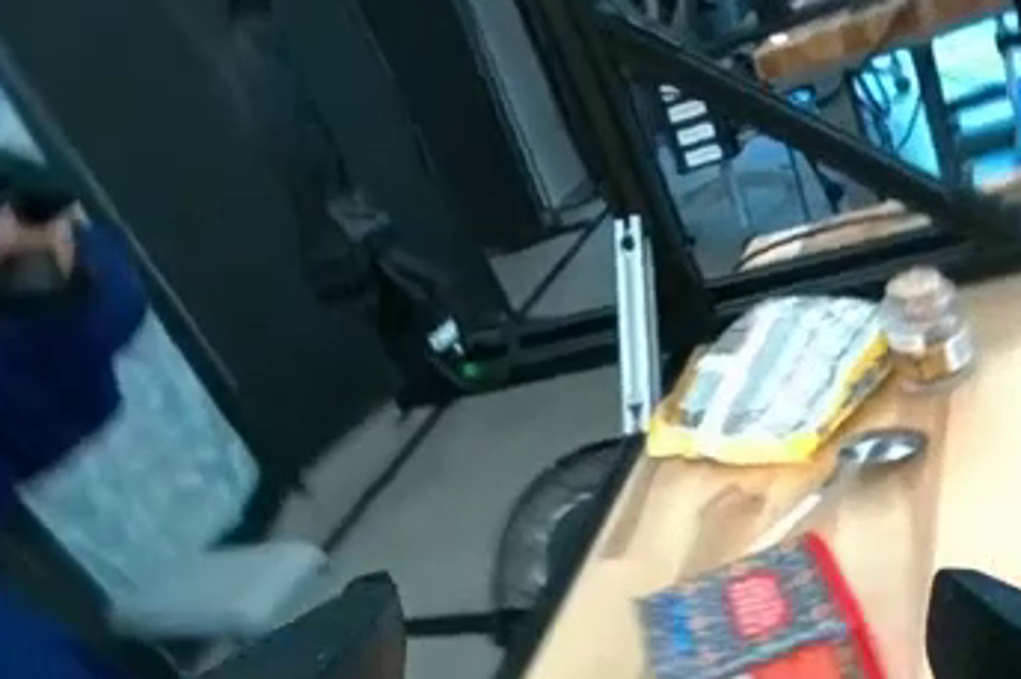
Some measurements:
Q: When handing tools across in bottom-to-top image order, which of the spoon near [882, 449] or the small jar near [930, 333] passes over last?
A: the small jar
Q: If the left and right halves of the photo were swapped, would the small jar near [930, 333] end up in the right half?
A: no
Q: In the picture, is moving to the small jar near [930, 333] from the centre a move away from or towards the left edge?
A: away from
